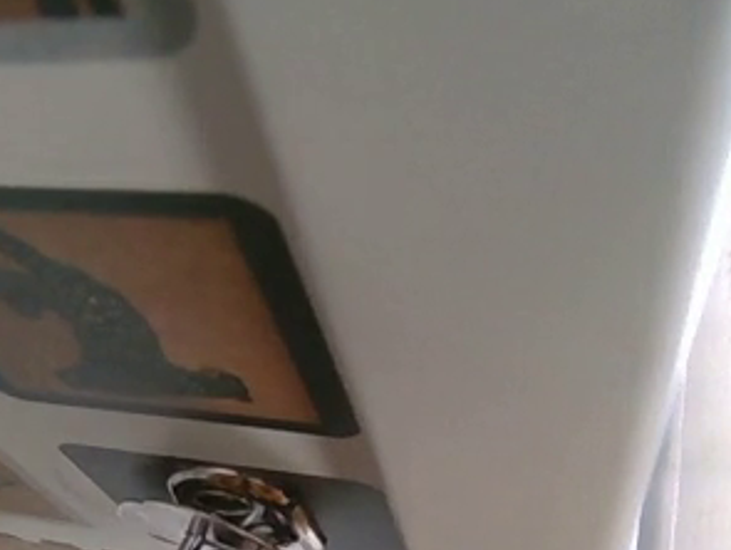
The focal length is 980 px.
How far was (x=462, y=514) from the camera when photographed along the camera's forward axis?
2.88 inches

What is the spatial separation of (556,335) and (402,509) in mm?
28

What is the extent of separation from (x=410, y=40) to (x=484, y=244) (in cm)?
1.2

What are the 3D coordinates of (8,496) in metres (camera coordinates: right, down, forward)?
(-0.040, 0.025, 0.103)

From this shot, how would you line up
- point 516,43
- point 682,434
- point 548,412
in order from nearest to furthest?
point 516,43 → point 548,412 → point 682,434

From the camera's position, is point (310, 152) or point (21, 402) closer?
point (310, 152)

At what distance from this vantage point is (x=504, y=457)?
64 mm

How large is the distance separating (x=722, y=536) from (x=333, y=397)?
0.75 metres

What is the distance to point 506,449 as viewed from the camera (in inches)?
2.49

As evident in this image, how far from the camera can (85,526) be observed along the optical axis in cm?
10.6

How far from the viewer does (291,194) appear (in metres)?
0.05

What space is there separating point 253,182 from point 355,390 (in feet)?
0.06

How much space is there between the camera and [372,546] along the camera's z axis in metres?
0.08

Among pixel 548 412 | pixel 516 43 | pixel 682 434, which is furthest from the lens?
pixel 682 434

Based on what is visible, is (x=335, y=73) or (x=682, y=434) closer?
(x=335, y=73)

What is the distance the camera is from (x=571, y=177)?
42mm

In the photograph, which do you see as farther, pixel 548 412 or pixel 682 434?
pixel 682 434

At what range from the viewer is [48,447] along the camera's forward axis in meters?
0.08

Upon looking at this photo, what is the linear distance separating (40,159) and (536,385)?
0.03m

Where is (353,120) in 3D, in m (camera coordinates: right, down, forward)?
(-0.001, -0.006, 0.042)

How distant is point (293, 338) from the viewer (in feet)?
0.19

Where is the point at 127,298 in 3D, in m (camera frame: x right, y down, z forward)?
(-0.014, 0.001, 0.057)

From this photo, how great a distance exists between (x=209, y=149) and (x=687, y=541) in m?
0.77
